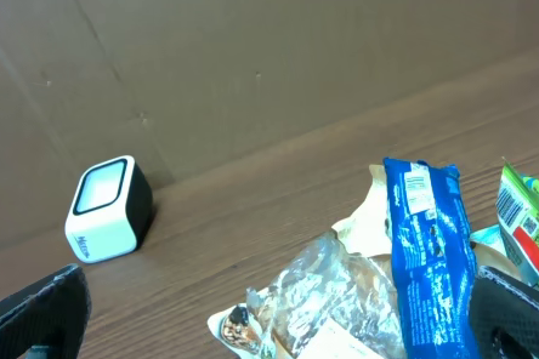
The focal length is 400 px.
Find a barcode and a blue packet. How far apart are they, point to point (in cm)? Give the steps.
Barcode: at (508, 204), depth ≈ 26.8 cm
Blue packet: at (432, 255), depth ≈ 24.5 cm
Gap in the image plane ≈ 6.7 cm
Depth gap = 26.8 - 24.5 = 2.3 cm
Straight-line distance = √(gap in the image plane² + depth gap²) = √(6.7² + 2.3²) = 7.1 cm
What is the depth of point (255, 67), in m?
0.60
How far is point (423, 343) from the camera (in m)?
0.22
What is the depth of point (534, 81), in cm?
52.6
